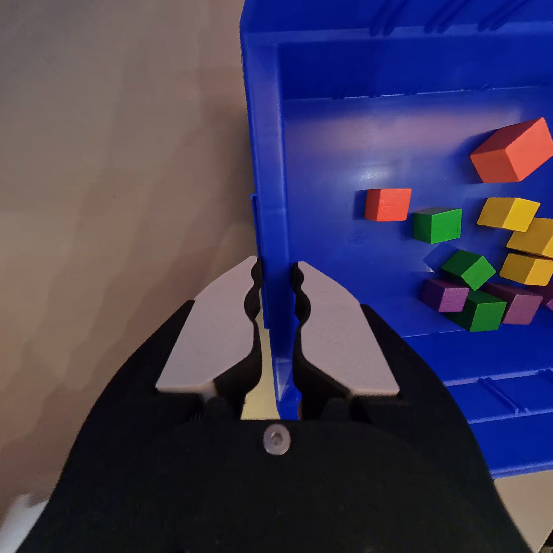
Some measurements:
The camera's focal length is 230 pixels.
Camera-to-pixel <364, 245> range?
Approx. 17.8 cm
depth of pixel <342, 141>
Approx. 15.2 cm
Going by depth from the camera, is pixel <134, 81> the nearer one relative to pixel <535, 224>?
Yes
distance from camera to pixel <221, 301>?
Approx. 9.5 cm
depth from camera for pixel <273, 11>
Approx. 8.4 cm
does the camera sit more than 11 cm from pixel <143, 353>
No
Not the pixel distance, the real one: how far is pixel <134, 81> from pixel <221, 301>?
Approx. 14.2 cm
